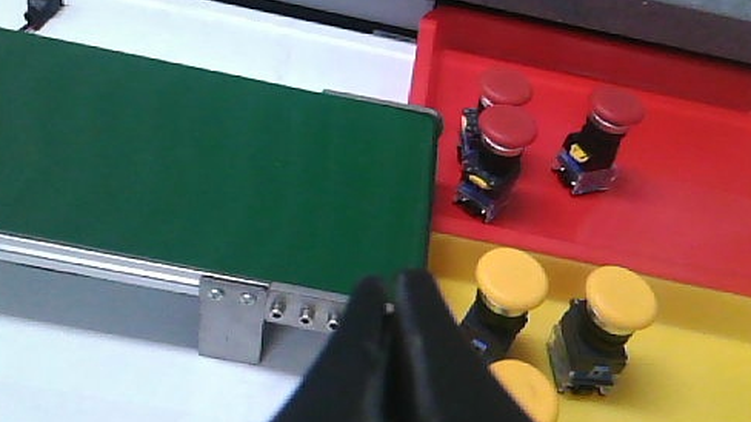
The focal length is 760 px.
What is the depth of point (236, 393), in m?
0.401
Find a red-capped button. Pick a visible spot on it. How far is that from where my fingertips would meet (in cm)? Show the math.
Where the fingertips would meet: at (410, 335), depth ≈ 11.7 cm
Red-capped button: at (504, 87), depth ≈ 50.9 cm
Ahead = object depth - fingertip depth = 50.9 - 11.7 = 39.2 cm
Right of the fingertips ≈ 7.3 cm
Down from the fingertips ≈ -5.9 cm
Straight-line distance = sqrt(ahead^2 + right^2 + down^2) = sqrt(39.2^2 + 7.3^2 + (-5.9)^2) = 40.3 cm
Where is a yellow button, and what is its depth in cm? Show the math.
Pixel: (622, 305)
Edges: (605, 266), (636, 330)
Size in pixels = sqrt((636 - 605)^2 + (330 - 266)^2) = 71 px
Physical size ≈ 3.6 cm
Distance = focal length * physical size / size in pixels = 760 * 3.6 / 71 = 38.5 cm
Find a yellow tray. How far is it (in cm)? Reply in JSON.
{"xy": [745, 405], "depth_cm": 44.6}
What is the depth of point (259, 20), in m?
0.652
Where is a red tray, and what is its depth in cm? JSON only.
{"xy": [725, 199], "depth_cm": 57.8}
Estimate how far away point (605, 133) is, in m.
0.516
